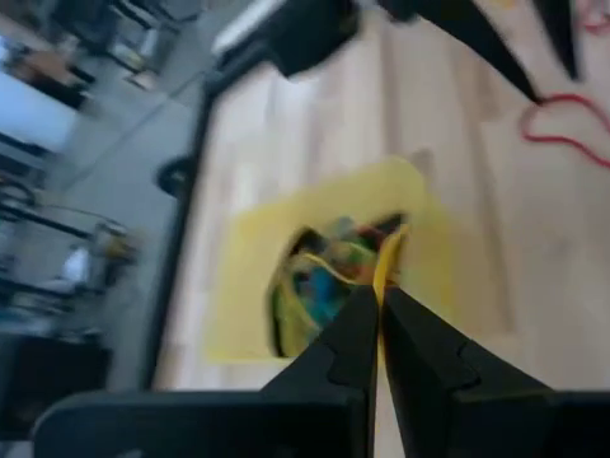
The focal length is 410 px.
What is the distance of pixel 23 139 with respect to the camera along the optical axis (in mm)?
4806

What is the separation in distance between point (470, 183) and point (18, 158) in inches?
222.18

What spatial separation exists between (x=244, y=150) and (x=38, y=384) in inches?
93.57

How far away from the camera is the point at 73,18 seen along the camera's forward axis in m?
3.94

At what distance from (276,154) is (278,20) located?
299mm

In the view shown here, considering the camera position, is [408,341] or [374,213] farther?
[374,213]

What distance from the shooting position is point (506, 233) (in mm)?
250

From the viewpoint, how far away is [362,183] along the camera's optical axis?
0.931 feet

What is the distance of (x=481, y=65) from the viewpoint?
0.31m

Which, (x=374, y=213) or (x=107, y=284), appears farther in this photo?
(x=107, y=284)

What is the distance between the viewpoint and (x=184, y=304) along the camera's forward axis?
0.50m

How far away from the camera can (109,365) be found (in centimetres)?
251.1

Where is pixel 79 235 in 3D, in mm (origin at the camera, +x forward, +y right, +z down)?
(3376, -1753, 55)

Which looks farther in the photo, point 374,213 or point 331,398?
point 374,213

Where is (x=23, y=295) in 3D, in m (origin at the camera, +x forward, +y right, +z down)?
(3.360, -2.163, 0.517)

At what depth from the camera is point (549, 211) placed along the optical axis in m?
0.23

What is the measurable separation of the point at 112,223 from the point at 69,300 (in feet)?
2.22
